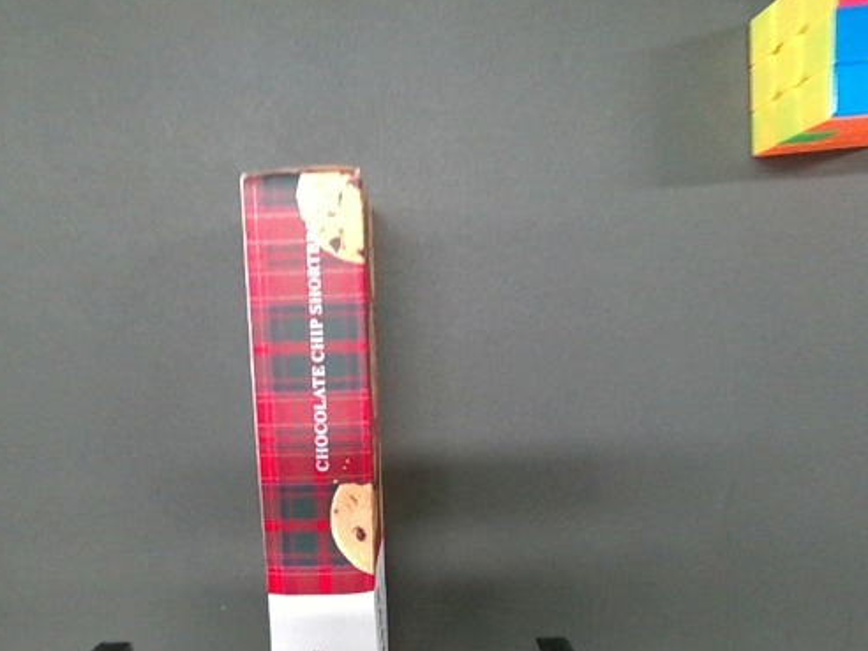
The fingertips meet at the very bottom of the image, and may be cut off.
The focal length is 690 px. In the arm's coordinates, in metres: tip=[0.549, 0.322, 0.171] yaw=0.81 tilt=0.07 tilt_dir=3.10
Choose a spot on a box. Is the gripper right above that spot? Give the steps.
Box: at (318, 503)
Where the gripper would land: (352, 551)
Gap right in the image ≈ -0.011 m
Gap up in the image ≈ 0.017 m
Image right, in the arm's axes = (cos(yaw), sin(yaw)) = (cos(0.81), sin(0.81)) = (0.689, 0.724)
Image up, in the arm's axes = (-sin(yaw), cos(yaw)) = (-0.724, 0.689)
Move = gap right · image right + gap up · image up = -0.011 · (0.689, 0.724) + 0.017 · (-0.724, 0.689) = (-0.020, 0.004) m
Target = tip + move = (0.549, 0.322) + (-0.020, 0.004) = (0.529, 0.326) m
Length of the move = √((-0.020)² + 0.004²) = 0.02040 m
Lined up (within 0.02 m)? 0.02040 ≥ 0.02, so no
